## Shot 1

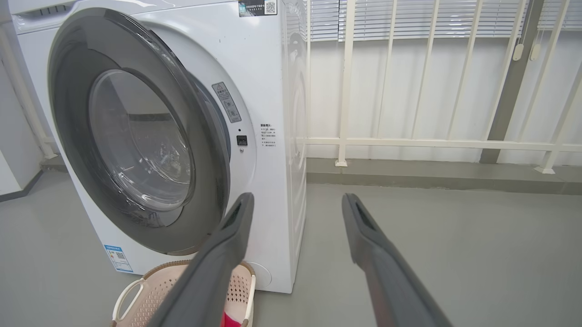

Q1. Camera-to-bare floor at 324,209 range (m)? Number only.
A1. 1.064

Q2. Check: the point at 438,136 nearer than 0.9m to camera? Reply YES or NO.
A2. NO

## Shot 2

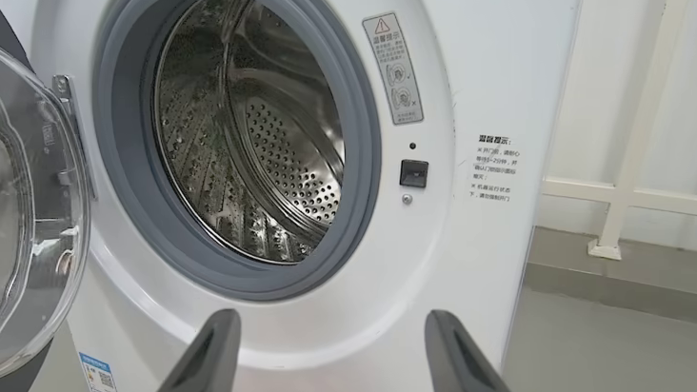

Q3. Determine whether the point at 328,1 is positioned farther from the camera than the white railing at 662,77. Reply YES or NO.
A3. NO

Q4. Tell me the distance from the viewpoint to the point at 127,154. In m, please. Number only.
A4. 0.534

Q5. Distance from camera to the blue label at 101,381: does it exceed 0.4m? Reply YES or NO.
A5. YES

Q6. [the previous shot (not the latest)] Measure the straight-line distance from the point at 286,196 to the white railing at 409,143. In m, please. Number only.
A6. 1.084

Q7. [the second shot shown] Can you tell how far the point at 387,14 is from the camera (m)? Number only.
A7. 0.372

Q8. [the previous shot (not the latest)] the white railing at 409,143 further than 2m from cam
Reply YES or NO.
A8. NO

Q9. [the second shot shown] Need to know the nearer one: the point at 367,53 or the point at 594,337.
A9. point at 367,53

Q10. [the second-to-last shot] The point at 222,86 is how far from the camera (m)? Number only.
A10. 0.434

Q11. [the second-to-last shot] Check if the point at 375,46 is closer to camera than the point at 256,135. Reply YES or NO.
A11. NO

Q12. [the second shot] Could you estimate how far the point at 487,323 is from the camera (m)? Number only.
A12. 0.382

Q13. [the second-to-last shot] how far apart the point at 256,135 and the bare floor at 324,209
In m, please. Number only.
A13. 0.700

